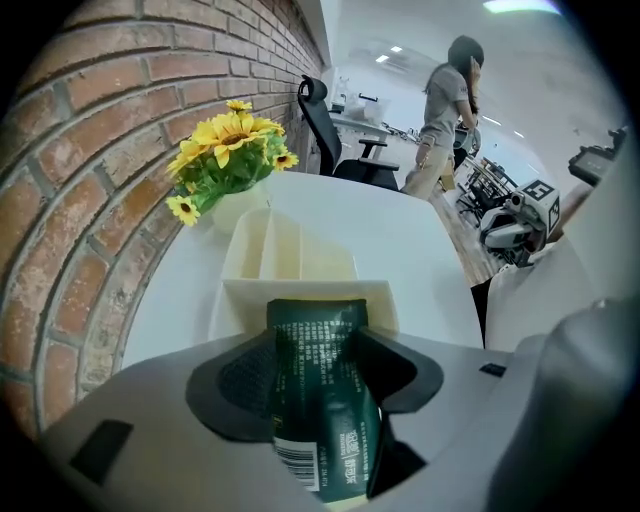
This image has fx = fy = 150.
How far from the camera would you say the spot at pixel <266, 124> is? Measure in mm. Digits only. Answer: 168
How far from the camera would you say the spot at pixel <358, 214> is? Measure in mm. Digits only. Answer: 304
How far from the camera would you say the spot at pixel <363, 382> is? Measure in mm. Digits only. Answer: 78
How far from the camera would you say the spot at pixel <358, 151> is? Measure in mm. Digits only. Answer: 2345
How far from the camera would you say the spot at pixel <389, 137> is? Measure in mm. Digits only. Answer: 3567
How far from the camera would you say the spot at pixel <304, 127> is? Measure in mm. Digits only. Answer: 1155
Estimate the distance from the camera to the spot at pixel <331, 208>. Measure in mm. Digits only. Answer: 302
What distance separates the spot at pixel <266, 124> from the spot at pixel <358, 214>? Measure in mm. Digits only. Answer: 231
